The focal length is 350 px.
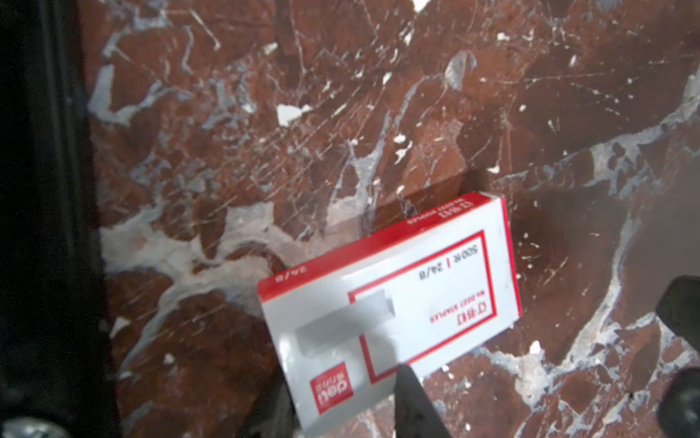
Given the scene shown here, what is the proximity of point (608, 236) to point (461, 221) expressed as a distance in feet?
0.26

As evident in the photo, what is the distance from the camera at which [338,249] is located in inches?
3.84

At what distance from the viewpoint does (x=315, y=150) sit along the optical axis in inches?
3.61

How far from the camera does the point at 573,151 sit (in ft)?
0.41

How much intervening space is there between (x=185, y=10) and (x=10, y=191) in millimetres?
49

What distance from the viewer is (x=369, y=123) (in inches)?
3.76

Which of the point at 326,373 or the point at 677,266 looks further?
the point at 677,266

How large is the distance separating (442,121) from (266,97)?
0.170 ft

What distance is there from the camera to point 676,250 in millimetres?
157

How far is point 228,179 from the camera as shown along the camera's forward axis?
0.280 ft

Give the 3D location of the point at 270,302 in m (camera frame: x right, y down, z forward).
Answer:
(-0.018, 0.018, 0.084)

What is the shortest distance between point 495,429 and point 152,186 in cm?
13.7

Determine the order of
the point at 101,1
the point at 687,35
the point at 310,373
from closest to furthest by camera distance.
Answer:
the point at 101,1 < the point at 310,373 < the point at 687,35

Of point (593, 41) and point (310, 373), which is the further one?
point (593, 41)

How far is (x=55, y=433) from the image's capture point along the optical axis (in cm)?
7.4

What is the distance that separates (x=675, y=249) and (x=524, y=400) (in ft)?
0.30

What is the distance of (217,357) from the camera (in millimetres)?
93

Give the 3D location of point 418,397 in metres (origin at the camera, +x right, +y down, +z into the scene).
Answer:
(0.015, 0.037, 0.084)

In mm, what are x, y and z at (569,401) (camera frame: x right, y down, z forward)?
(86, 67, 149)

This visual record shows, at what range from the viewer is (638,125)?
13.5cm

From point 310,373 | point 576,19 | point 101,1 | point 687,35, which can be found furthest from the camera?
point 687,35

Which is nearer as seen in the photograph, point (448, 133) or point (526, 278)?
point (448, 133)

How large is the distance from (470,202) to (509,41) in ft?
0.16
